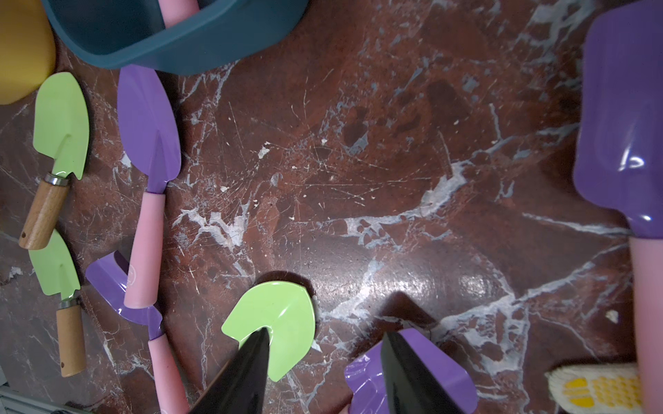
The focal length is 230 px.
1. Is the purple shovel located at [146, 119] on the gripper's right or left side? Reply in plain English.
Left, no doubt.
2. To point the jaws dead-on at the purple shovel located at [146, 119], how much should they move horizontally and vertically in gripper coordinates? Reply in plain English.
The gripper should go 6.3 in left and 2.4 in up.
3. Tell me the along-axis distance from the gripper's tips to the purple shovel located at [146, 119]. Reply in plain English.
Roughly 6.0 in.
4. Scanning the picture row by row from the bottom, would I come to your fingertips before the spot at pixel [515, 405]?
No.
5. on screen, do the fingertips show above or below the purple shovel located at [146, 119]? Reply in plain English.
In the picture, the fingertips are below the purple shovel located at [146, 119].
